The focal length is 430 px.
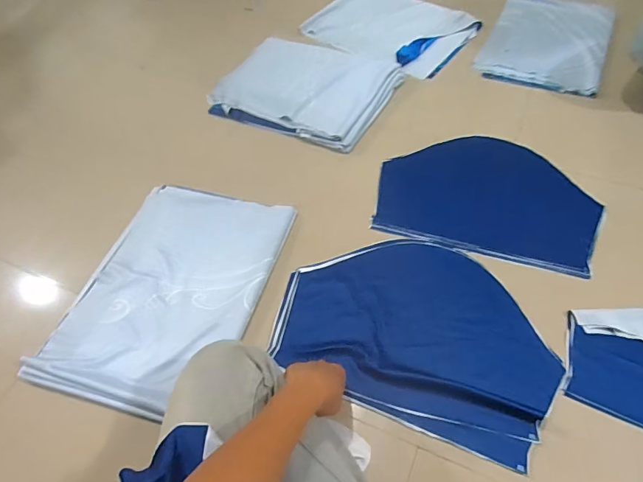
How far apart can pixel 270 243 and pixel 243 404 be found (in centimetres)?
34.3

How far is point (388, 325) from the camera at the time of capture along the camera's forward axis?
2.209 ft

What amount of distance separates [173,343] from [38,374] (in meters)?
0.199

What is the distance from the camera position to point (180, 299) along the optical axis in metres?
0.738

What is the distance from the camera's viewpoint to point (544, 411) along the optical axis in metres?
0.566

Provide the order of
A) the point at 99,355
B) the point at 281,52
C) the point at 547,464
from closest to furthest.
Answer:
1. the point at 547,464
2. the point at 99,355
3. the point at 281,52

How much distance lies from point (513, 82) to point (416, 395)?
808 millimetres

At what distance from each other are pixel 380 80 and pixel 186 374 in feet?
2.667

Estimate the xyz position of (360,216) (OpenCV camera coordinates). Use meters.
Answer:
(0.076, -0.048, 0.819)

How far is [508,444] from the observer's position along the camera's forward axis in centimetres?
55.6

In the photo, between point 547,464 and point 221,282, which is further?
point 221,282

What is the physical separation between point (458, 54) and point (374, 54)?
0.231 meters

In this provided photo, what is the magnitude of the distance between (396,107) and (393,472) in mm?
766

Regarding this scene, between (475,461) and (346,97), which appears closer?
(475,461)

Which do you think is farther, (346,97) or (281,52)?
(281,52)

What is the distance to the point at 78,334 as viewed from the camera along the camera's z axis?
0.720 meters

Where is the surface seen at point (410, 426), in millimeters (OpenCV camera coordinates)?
(125, 259, 588)

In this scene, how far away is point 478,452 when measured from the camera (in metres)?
0.555

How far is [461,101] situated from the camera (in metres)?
0.998

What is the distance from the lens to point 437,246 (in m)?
0.760

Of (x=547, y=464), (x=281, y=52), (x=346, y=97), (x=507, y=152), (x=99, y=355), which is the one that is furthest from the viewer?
(x=281, y=52)

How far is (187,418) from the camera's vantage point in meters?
0.483

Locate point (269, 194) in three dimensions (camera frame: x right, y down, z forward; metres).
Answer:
(-0.105, -0.095, 0.886)
